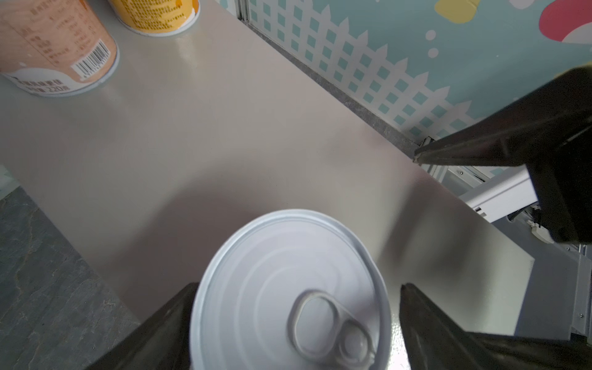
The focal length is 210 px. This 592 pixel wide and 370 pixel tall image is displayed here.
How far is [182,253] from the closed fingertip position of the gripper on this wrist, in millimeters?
86

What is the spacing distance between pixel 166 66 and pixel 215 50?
44 mm

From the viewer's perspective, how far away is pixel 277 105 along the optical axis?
7.17 inches

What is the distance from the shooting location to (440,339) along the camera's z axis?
0.068 meters

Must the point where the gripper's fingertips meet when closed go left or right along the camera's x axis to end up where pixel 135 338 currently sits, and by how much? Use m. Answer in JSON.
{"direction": "left", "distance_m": 0.050}

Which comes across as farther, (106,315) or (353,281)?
(106,315)

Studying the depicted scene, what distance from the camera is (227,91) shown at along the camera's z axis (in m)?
0.179

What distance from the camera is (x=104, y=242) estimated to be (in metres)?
0.130

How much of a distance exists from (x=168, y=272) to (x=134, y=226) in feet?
0.121

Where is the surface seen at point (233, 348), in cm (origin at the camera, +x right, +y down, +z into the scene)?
(-2.3, 5.5, 7.1)

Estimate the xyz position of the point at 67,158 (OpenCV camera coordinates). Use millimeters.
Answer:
(-161, -13, 143)

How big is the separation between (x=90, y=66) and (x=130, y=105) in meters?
0.034

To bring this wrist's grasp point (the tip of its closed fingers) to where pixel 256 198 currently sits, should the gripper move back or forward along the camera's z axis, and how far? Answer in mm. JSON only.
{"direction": "forward", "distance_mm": 59}

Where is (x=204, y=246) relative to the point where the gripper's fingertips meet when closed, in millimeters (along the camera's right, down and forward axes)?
(-63, -8, 43)

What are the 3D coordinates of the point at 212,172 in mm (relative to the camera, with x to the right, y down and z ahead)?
(-65, -4, 154)

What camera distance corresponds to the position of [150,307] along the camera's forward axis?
12.3 centimetres

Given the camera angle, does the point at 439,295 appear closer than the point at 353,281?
No

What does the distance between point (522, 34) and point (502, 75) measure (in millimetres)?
74

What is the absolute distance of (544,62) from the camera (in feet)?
1.254

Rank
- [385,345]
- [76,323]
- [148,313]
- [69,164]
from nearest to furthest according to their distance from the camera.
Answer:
[385,345]
[148,313]
[69,164]
[76,323]

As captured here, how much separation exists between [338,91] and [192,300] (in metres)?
0.659

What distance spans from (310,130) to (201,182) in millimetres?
95

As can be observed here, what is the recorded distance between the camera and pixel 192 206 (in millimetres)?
144

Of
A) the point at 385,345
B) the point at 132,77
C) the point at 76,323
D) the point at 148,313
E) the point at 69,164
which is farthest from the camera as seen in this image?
the point at 76,323

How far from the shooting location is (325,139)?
0.178m

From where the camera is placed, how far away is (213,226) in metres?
0.142
